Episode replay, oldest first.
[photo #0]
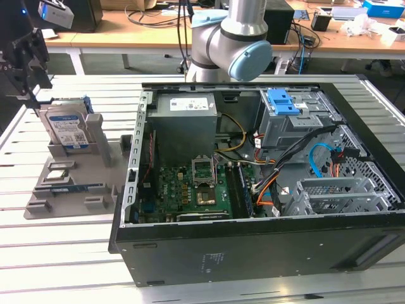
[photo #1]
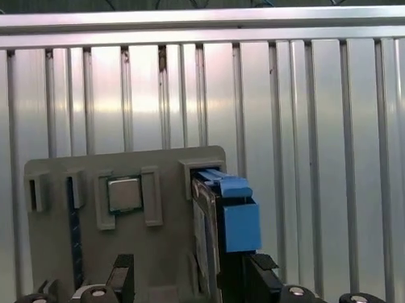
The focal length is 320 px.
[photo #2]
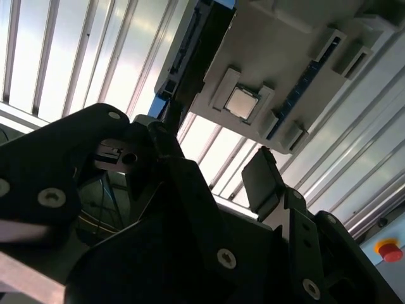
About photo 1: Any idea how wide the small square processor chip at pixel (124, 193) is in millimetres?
31 millimetres
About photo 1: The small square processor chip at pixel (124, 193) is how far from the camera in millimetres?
320 millimetres
